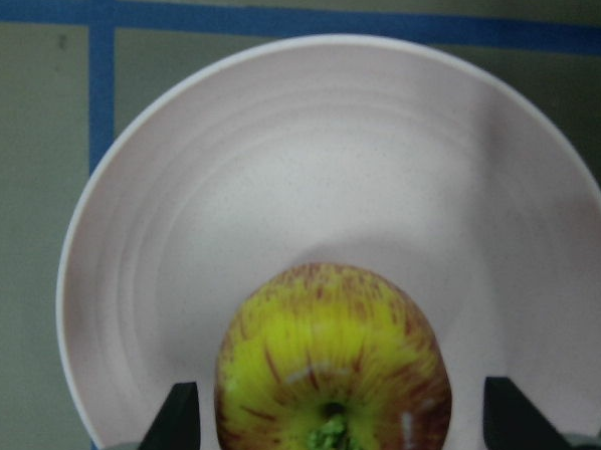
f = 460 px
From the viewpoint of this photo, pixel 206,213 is 18.1 centimeters away.
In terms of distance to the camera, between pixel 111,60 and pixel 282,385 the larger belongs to pixel 111,60.
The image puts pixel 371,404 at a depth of 11.8 centimeters.
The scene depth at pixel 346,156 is 17.4 centimeters.
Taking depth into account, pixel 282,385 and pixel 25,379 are 14.9 centimeters apart.
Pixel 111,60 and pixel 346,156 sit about 9.8 centimeters from each other.
